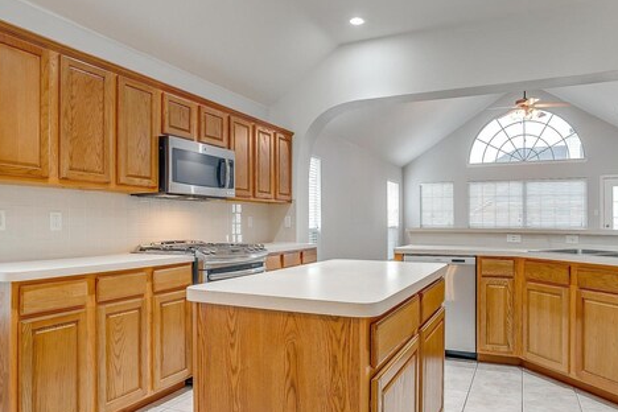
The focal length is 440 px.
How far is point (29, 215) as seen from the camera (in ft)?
8.73

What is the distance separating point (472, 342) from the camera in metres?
3.40

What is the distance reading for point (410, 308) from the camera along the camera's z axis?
5.14 ft

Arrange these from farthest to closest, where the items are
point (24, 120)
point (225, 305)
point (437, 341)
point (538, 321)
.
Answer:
point (538, 321) → point (24, 120) → point (437, 341) → point (225, 305)

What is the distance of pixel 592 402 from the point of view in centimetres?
258

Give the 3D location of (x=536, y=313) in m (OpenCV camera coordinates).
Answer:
(1.65, 0.78, 3.05)

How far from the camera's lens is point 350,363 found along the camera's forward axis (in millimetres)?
1213

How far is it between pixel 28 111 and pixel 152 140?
2.78 ft

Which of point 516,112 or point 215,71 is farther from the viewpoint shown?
point 516,112

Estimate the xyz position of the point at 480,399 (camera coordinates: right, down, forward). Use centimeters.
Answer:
(108, 122, 265)

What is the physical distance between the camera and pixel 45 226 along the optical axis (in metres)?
2.74

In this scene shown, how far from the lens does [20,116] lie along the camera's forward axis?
7.70ft

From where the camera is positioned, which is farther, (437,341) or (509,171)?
(509,171)

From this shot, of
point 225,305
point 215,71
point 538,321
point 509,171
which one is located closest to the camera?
point 225,305

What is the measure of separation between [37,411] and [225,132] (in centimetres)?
240

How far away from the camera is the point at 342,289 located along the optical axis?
1421mm

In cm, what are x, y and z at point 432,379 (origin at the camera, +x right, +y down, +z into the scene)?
(55, 78, 190)

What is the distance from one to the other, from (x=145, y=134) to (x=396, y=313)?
235 cm

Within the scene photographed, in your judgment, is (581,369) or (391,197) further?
(391,197)

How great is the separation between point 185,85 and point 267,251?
5.22ft

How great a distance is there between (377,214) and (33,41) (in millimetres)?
6498

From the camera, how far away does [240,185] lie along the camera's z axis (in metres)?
3.97

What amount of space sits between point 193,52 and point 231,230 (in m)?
1.62
